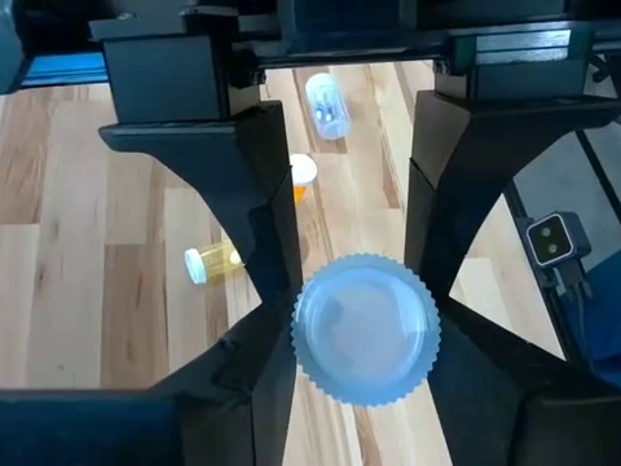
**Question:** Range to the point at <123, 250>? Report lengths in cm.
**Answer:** Approx. 33.0 cm.

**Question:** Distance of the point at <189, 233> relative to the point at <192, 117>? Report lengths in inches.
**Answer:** Approx. 11.0 in.

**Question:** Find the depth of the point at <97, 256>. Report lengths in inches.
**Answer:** Approx. 12.7 in.

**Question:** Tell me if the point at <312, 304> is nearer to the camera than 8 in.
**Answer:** Yes.

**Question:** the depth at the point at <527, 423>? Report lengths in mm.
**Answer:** Approx. 58 mm.

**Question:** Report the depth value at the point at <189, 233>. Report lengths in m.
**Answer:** Approx. 0.350 m.

